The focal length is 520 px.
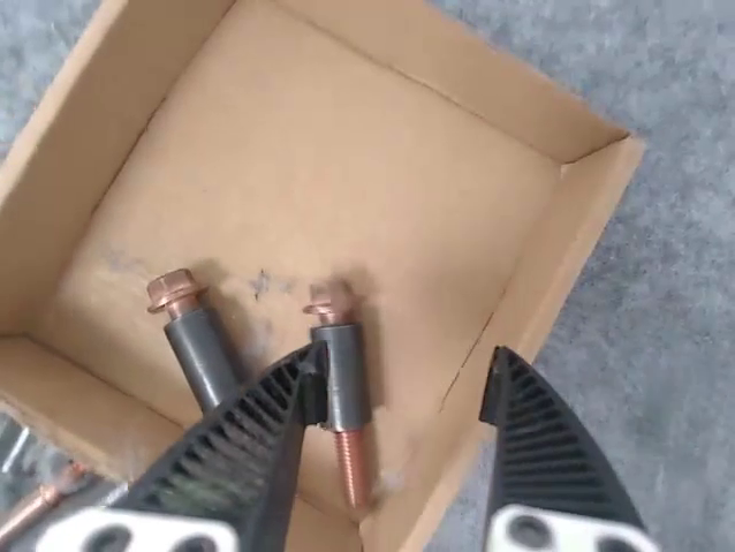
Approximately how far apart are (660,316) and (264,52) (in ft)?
0.61

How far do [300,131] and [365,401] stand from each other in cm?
10.8

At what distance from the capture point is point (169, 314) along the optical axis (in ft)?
0.62

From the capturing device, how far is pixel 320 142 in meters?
0.21

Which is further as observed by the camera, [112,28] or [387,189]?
[387,189]

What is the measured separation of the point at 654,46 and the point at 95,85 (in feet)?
0.70

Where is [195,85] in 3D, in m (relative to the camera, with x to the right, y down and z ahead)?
(-0.069, -0.077, 0.212)

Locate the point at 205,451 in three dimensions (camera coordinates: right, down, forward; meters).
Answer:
(-0.028, 0.031, 0.092)

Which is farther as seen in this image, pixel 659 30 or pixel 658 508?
pixel 659 30

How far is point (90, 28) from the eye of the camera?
0.545 ft

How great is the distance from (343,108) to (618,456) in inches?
6.49

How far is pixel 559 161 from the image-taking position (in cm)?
20.3

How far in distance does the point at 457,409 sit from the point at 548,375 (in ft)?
0.12

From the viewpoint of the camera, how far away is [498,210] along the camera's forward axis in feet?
0.66

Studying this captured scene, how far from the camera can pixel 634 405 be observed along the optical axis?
18.5 centimetres

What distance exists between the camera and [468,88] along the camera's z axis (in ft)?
0.65

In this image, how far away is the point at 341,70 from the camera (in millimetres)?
211

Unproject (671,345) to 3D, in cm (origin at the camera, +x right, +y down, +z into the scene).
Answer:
(11.2, 2.5, 19.0)

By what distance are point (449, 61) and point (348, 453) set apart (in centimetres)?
14.6

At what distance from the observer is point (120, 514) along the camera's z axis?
0.08 meters
